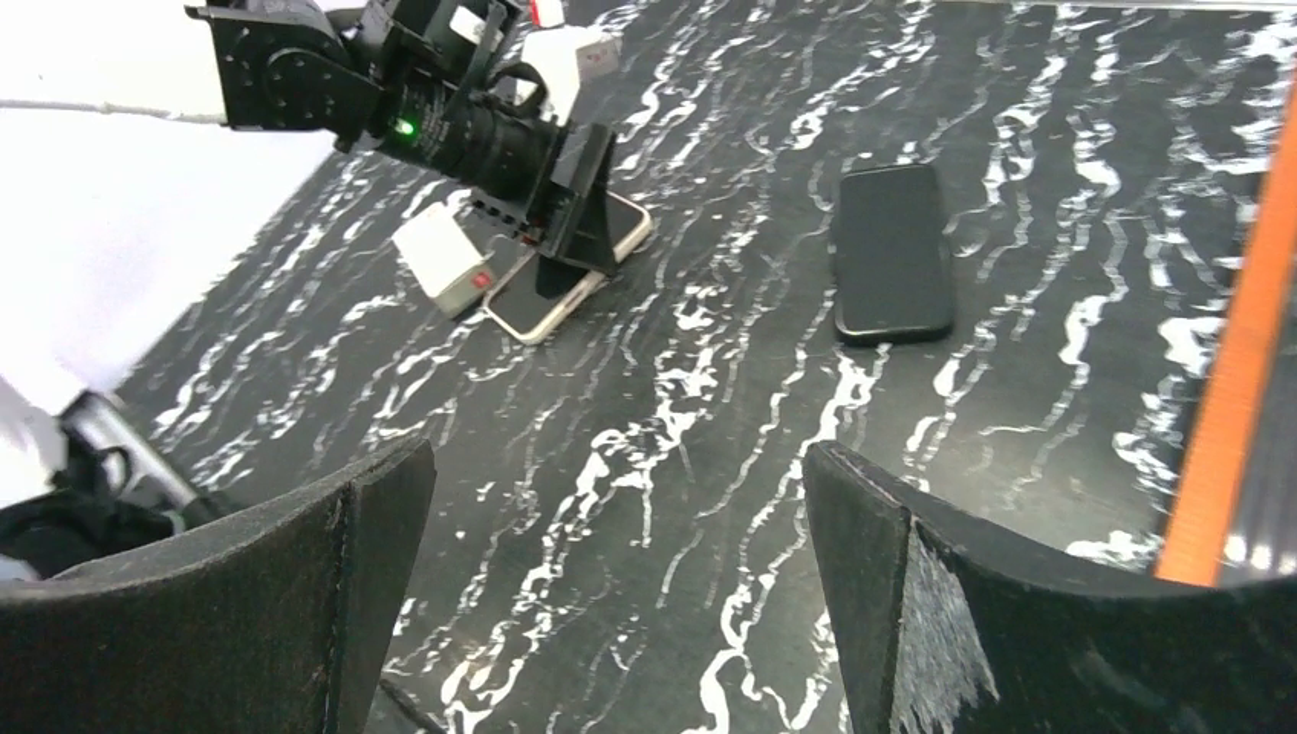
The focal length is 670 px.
What gripper opening do I need for the phone at (893, 306) (meters)? Return JSON.
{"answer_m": 0.076}
how far away is the phone at (893, 306) from the camera in this shot
Report lengths in meters. Return JSON.
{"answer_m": 0.434}
